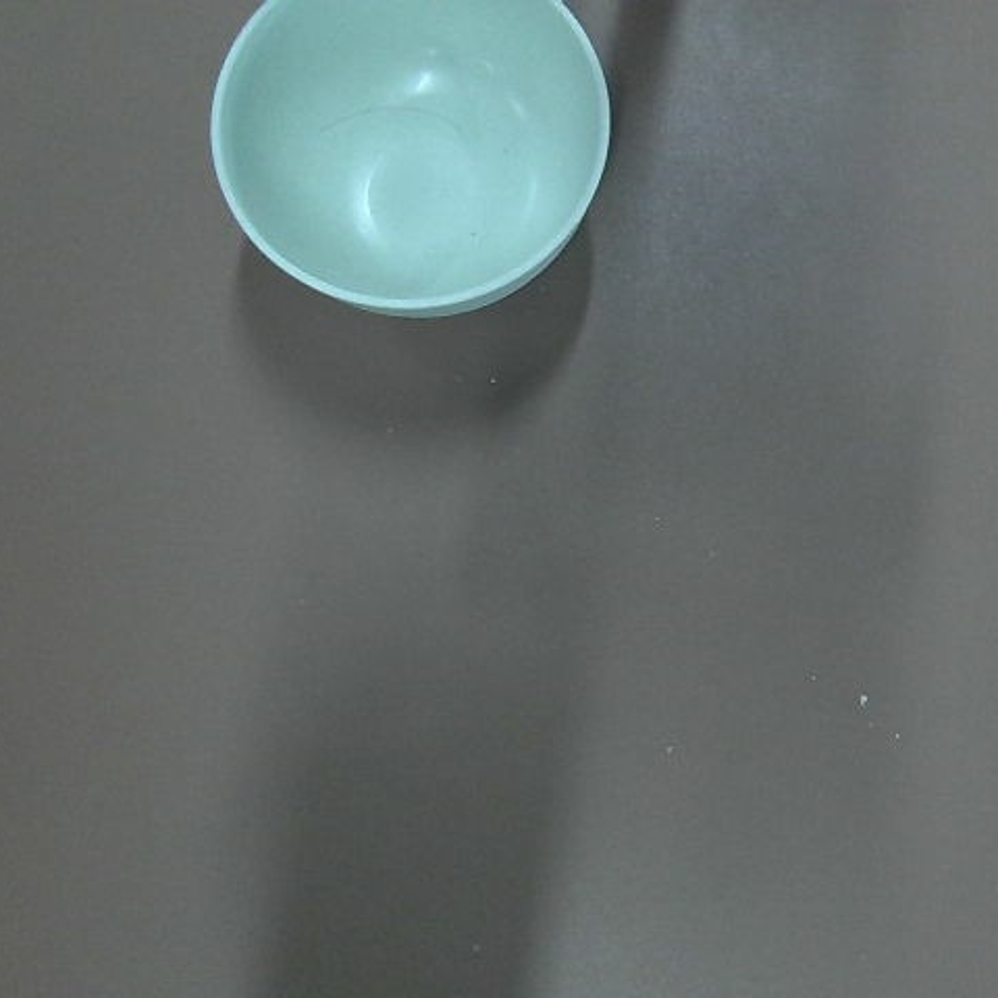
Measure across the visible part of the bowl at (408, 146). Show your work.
Actual size: about 13.1 cm
Edges: (215, 159), (603, 159)
Apparent size = 603 - 215 = 388 px
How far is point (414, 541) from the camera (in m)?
0.358
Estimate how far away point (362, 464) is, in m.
0.363
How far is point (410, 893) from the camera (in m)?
0.337
